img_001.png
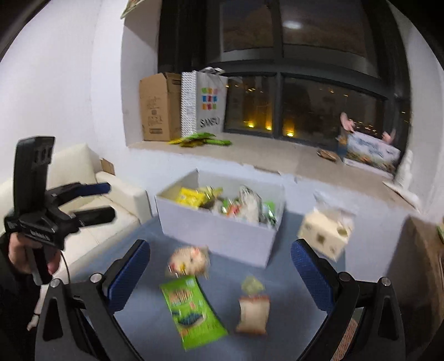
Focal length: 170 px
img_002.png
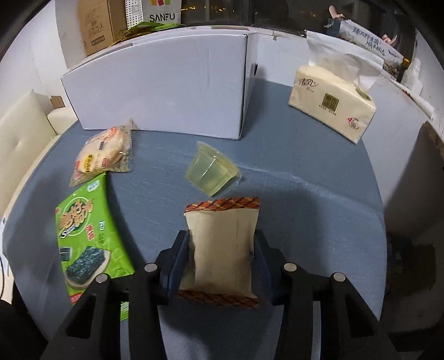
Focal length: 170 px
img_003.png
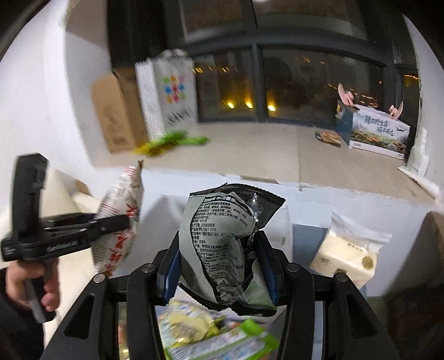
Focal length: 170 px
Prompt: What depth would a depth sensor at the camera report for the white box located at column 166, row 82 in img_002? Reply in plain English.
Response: Looks like 14.2 cm.

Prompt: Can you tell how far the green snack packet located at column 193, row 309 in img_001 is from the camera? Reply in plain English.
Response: That's 25.1 cm.

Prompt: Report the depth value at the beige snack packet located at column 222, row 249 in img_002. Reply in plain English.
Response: 10.8 cm.

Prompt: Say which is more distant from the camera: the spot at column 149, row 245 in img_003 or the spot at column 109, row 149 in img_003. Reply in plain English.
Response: Probably the spot at column 109, row 149 in img_003.

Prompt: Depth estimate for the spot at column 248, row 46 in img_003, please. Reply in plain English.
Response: 59.0 cm from the camera.

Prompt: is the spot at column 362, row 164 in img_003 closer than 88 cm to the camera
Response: Yes.

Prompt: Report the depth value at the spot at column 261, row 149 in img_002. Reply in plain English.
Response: It's roughly 18.2 cm from the lens.

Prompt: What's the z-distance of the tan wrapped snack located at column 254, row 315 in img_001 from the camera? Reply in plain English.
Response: Estimated at 23.7 cm.

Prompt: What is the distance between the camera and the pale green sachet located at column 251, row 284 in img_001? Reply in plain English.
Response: Close to 30.7 cm.

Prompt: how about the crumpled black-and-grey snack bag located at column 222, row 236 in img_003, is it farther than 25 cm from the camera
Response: No.

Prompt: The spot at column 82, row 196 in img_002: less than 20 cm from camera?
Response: Yes.

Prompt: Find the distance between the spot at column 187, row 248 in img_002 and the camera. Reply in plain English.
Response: Somewhere near 10.9 cm.

